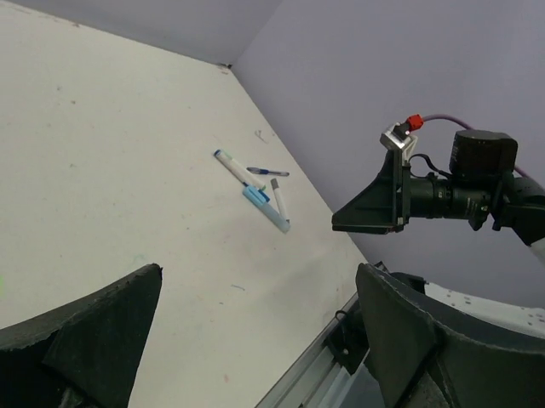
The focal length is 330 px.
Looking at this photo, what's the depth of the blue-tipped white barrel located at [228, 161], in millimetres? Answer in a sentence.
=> Along the camera's viewing axis, the blue-tipped white barrel located at [228, 161] is 653 mm out.
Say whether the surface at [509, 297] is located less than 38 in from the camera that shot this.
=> Yes.
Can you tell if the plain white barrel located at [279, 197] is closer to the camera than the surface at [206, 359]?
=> No.
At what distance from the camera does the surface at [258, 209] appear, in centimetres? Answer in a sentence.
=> The estimated depth of the surface at [258, 209] from the camera is 64.8 cm.
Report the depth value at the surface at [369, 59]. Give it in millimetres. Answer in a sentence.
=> The surface at [369, 59] appears at a camera distance of 812 mm.
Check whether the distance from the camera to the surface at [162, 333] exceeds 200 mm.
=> Yes.
